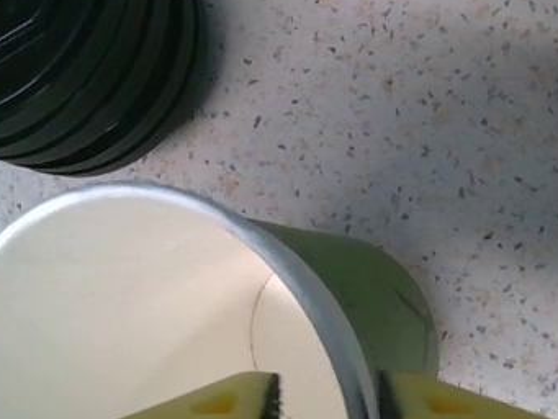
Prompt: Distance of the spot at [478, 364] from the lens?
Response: Looks like 192 mm.

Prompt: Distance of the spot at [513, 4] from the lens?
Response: Looks like 191 mm.

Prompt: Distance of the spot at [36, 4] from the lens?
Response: Looks like 197 mm.

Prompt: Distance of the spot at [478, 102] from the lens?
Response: Looks like 194 mm.

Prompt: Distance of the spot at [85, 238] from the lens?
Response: Looks like 122 mm.

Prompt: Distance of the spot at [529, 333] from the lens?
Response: Looks like 187 mm.

